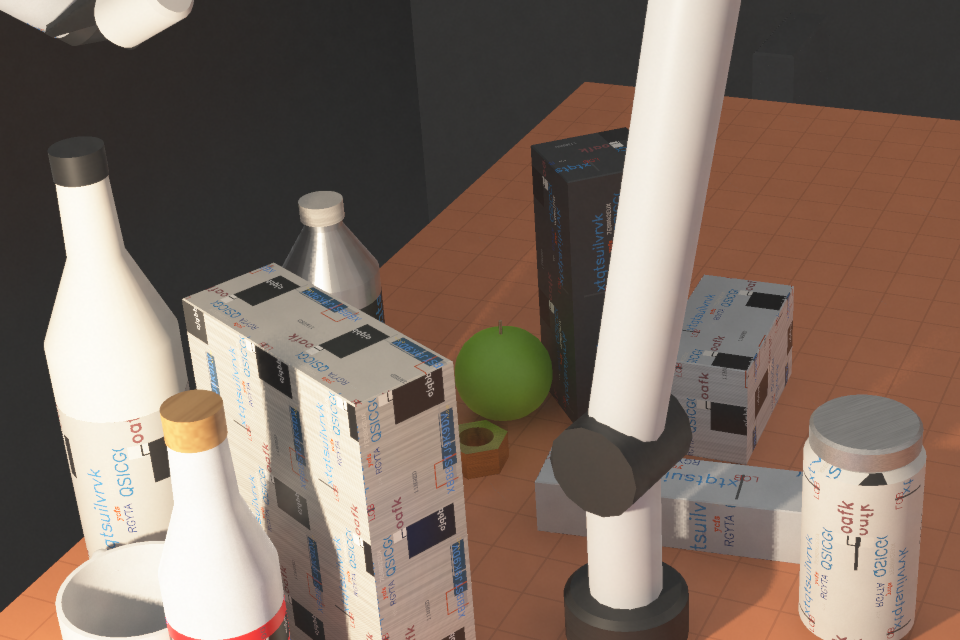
Input: In this picture, how far from the camera is the jar at [861, 519]?
Output: About 0.920 meters
Input: Going by depth from the camera, is the nut at [482, 449] the nearer one relative to the box at [341, 456]? Answer yes or no.
Output: No
Input: Need depth of the bottle at [110, 361] from the camera.
Output: About 0.935 meters
Input: I want to know how far the spot at [63, 215] is from the camera.
Output: About 0.922 meters
Input: Which one is closer up, the spot at [689, 172] or the spot at [507, 370]?
Output: The spot at [689, 172]
Input: When you look at this picture and think about how far things are from the camera, which would you say is nearer, the spot at [591, 59] or the spot at [128, 211]?
Output: The spot at [128, 211]
Input: Which is nearer in depth, the spot at [759, 20] or the spot at [885, 388]?
Output: The spot at [885, 388]
Input: what's the real distance the jar at [861, 519] to the bottle at [110, 361]
Output: About 0.419 meters
